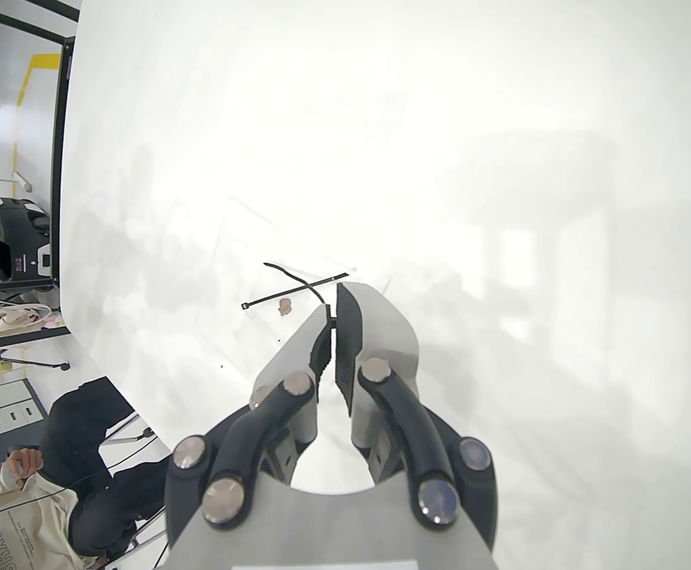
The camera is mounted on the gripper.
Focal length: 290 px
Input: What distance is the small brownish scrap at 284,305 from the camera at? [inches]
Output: 8
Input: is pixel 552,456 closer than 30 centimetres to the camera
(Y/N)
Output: Y
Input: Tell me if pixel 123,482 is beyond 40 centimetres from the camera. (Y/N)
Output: Y
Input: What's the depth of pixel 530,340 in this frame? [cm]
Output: 14
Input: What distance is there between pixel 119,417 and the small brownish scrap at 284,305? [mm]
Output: 1048
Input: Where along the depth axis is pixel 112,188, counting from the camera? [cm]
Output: 30
